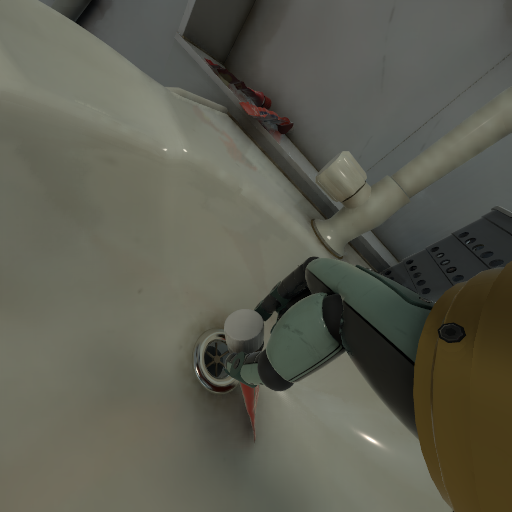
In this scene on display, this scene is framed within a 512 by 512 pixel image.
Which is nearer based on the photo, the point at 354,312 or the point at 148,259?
the point at 354,312

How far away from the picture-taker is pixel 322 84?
28.8 cm

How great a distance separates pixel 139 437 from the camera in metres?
0.14

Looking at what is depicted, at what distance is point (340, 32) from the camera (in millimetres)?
258

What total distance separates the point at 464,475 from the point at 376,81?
39.1 cm

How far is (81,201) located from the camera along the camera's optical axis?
0.395 feet

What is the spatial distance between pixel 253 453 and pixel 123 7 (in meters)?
0.49

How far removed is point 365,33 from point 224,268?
13.80 inches

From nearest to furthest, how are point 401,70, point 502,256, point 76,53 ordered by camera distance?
point 76,53
point 502,256
point 401,70

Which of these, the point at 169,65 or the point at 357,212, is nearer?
the point at 357,212

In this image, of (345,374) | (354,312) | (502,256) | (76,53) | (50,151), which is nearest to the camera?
(354,312)

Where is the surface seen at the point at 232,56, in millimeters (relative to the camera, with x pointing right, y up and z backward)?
(-36, 307, -300)

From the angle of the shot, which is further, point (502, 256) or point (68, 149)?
point (502, 256)

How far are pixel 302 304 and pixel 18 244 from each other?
14.9cm

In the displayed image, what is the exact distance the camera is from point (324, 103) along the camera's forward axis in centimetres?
29.8

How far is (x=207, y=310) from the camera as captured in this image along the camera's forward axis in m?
0.23

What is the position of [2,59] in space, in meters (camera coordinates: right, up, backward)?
(-0.107, 0.083, -0.083)

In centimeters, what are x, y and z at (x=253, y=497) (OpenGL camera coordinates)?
(-0.2, -19.1, -15.5)

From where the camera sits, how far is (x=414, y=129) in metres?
0.28

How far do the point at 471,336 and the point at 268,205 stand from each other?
15.4 cm

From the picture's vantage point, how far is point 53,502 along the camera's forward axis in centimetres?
9.3

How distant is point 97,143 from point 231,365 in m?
0.15

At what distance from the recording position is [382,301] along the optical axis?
0.197 feet
